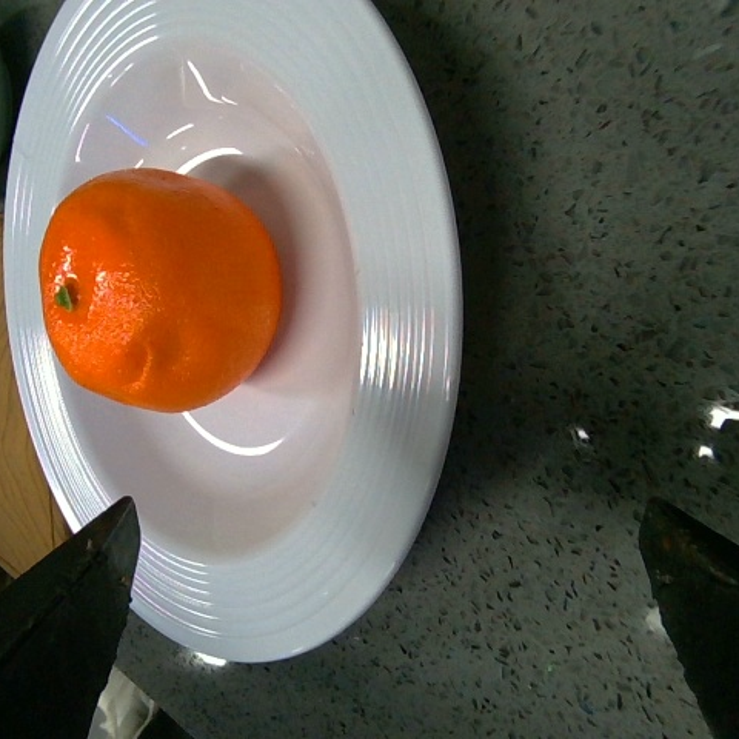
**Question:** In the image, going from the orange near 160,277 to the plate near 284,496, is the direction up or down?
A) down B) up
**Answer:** A

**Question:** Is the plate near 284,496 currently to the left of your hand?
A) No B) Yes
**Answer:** B

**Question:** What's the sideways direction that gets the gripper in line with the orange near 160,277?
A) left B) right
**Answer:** A

